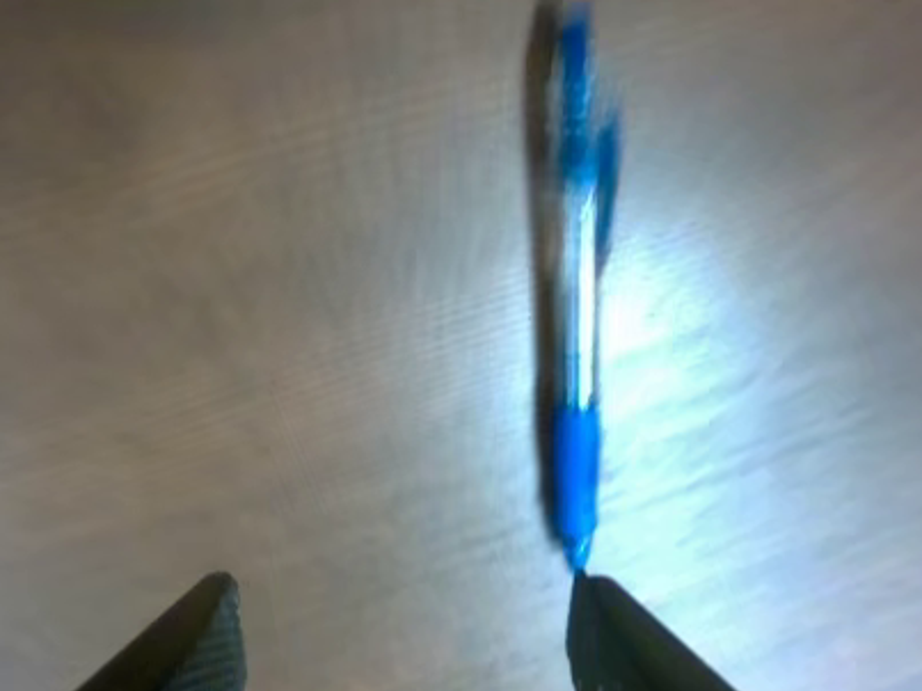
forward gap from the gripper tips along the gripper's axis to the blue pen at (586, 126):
3.8 inches
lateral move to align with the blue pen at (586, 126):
right by 1.5 inches
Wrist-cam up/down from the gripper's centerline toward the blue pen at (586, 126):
up
